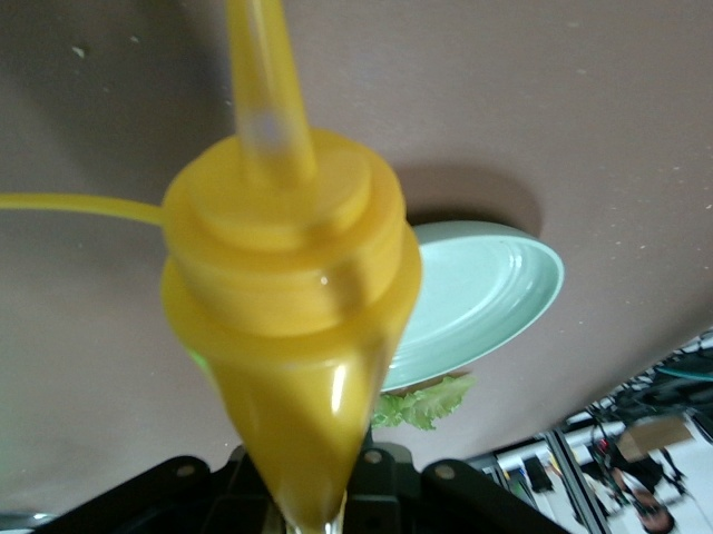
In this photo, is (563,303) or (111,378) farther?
(563,303)

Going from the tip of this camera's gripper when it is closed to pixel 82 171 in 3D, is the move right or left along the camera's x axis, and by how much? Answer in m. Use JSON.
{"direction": "left", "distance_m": 0.089}

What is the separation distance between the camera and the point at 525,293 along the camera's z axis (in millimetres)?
299

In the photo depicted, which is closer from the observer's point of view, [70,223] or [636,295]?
[70,223]

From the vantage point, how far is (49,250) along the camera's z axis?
179mm

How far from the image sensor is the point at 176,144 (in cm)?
15.5

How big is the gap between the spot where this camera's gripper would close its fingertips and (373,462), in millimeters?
52

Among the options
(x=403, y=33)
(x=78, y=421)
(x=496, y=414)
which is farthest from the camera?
(x=496, y=414)

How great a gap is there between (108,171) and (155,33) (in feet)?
0.186

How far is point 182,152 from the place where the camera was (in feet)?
0.519

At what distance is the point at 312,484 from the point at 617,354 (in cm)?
64.1

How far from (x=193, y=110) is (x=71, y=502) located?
55.5 centimetres

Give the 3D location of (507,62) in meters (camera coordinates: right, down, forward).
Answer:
(0.057, -0.079, 0.164)

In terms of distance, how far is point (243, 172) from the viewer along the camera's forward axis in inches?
2.94

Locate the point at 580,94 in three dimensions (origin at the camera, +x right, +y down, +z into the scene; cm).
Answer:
(9.6, -7.6, 18.6)

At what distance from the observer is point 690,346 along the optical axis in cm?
70.7

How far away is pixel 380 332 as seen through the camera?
0.250 ft

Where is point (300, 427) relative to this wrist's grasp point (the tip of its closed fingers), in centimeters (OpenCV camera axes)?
(-0.1, -2.9, -8.1)

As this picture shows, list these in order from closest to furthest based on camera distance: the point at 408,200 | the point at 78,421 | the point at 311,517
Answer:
1. the point at 311,517
2. the point at 408,200
3. the point at 78,421

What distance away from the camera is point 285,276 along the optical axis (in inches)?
2.56

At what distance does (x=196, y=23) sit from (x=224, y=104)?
2.7cm

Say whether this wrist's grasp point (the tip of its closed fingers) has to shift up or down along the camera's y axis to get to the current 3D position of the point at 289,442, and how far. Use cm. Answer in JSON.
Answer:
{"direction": "up", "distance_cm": 2.5}

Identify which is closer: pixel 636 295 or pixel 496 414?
pixel 636 295

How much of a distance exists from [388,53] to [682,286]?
1.439 feet

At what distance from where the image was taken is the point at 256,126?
7.6 centimetres

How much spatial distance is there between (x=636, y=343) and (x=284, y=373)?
25.92 inches

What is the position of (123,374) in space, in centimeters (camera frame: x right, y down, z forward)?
(-15.5, 6.9, 28.1)
